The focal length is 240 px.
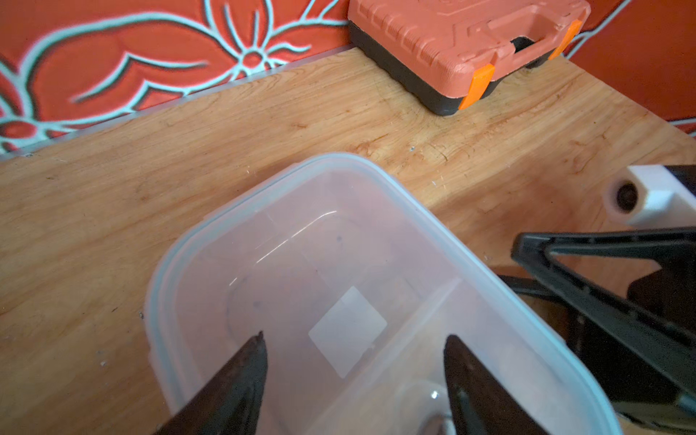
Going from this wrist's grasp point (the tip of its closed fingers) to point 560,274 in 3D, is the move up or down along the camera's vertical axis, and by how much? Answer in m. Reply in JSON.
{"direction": "up", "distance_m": 0.019}

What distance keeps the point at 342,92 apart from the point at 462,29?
0.466 feet

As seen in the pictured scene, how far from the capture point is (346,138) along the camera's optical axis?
0.252m

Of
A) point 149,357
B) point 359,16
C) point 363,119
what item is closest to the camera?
point 149,357

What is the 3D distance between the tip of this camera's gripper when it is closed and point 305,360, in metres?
0.081

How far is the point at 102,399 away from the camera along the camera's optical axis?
14.2 cm

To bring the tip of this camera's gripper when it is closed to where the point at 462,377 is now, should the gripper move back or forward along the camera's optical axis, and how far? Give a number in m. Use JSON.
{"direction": "back", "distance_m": 0.018}

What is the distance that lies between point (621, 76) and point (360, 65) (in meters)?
0.412

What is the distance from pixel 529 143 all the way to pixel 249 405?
1.058 ft

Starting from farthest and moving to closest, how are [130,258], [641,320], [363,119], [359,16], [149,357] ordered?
[359,16], [363,119], [130,258], [149,357], [641,320]

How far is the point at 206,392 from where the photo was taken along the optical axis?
67mm

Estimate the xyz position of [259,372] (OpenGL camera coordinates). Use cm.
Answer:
(-3.5, -5.7, -9.1)

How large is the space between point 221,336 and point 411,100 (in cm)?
28.2

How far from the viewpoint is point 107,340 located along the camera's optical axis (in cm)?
15.6

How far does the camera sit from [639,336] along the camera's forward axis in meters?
0.107

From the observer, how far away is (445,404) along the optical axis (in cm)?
15.2

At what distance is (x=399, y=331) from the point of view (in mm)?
170

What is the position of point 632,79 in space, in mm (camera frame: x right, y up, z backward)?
(427, 186, -369)

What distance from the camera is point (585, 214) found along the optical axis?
22.8 cm

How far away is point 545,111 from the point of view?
0.967ft

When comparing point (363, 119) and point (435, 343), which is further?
point (363, 119)

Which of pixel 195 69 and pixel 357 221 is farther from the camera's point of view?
pixel 195 69

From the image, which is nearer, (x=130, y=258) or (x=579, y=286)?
(x=579, y=286)

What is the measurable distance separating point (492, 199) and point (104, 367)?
31.1 cm

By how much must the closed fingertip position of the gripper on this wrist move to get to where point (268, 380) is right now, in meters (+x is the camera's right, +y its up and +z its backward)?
(-0.052, -0.049, -0.056)

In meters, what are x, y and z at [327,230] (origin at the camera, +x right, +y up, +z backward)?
(-0.020, -0.016, -0.202)

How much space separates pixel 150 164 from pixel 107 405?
17.1 centimetres
